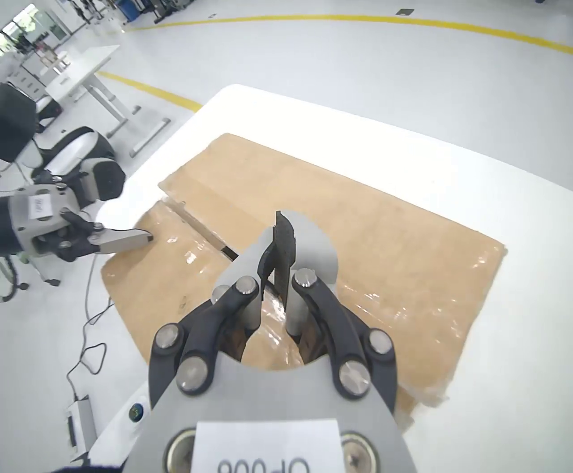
Query: Roughly how far is point (x=60, y=360) from point (x=133, y=46) in the actual scene?
Result: approx 4.71 meters
Query: please estimate depth for point (x=104, y=54)
Result: Close to 1.35 meters.
Query: Please report the distance between the lens and point (x=498, y=145).
Result: Roughly 0.92 meters.
Query: the depth at point (x=121, y=68)?
Result: 3.07 meters or so.
Query: Does point (x=60, y=360) sit beyond the 0.54 meters mark from the camera?
Result: yes
